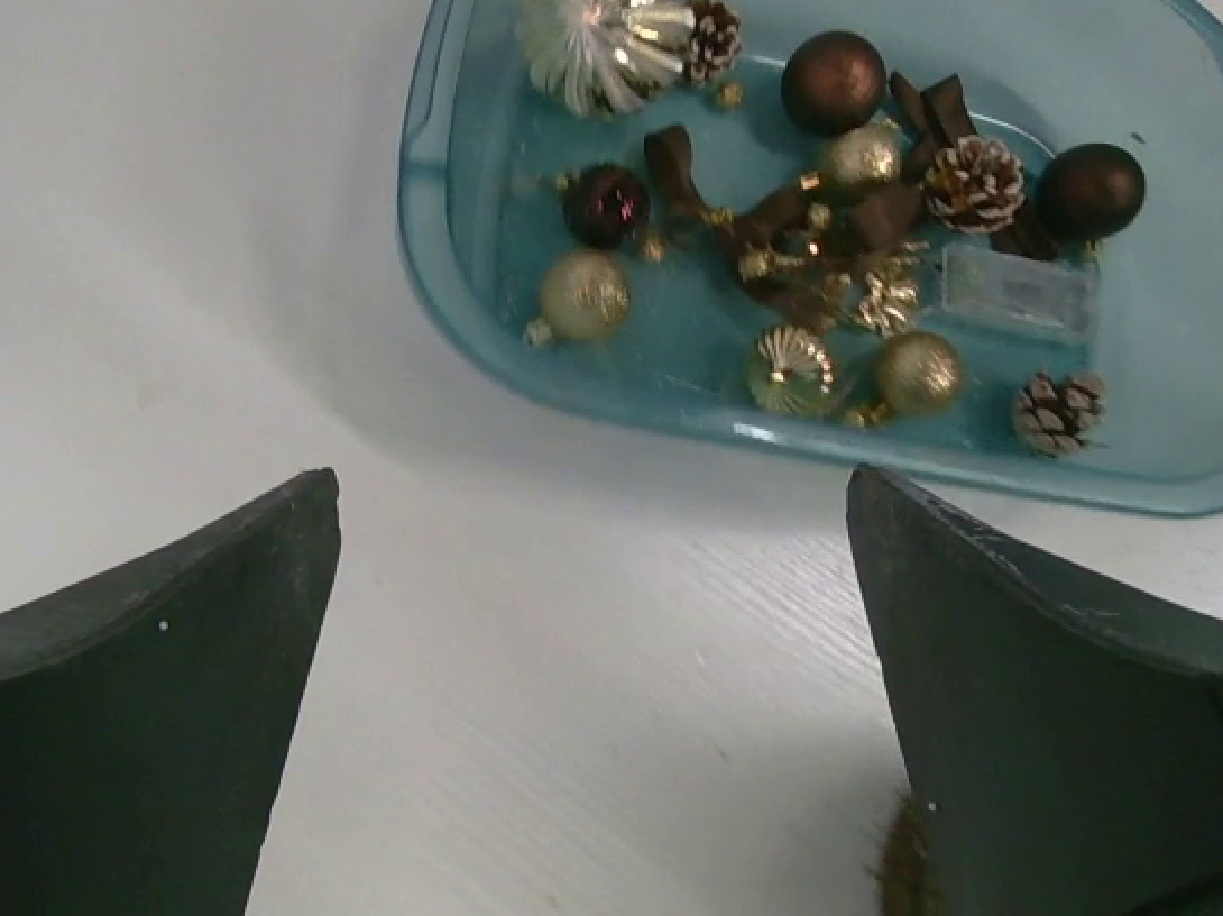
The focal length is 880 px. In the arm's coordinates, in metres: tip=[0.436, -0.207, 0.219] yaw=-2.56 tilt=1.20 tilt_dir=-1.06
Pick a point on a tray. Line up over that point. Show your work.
Tray: pixel (1071, 46)
Where the gripper would land: (507, 579)
Gap right in the picture ≈ 0.263 m
Gap up in the picture ≈ 0.251 m
Picture right, in the arm's axes = (cos(yaw), sin(yaw)) = (cos(-2.56), sin(-2.56)) = (-0.836, -0.549)
Picture up, in the arm's axes = (-sin(yaw), cos(yaw)) = (0.549, -0.836)
Move = gap right × picture right + gap up × picture up = 0.263 × (-0.836, -0.549) + 0.251 × (0.549, -0.836) = (-0.082, -0.354) m
New position = tip + move = (0.436, -0.207) + (-0.082, -0.354) = (0.354, -0.561) m
Length of the move = √((-0.082)² + (-0.354)²) = 0.363 m
Already lined up (within 0.02 m)? 0.363 ≥ 0.02, so no
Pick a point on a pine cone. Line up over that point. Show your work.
Pine cone: pixel (977, 176)
Where the gripper would land: (507, 579)
Gap right in the picture ≈ 0.210 m
Gap up in the picture ≈ 0.181 m
Picture right, in the arm's axes = (cos(yaw), sin(yaw)) = (cos(-2.56), sin(-2.56)) = (-0.836, -0.549)
Picture up, in the arm's axes = (-sin(yaw), cos(yaw)) = (0.549, -0.836)
Move = gap right × picture right + gap up × picture up = 0.210 × (-0.836, -0.549) + 0.181 × (0.549, -0.836) = (-0.076, -0.267) m
New position = tip + move = (0.436, -0.207) + (-0.076, -0.267) = (0.360, -0.474) m
Length of the move = √((-0.076)² + (-0.267)²) = 0.278 m
Already lined up (within 0.02 m)? 0.278 ≥ 0.02, so no
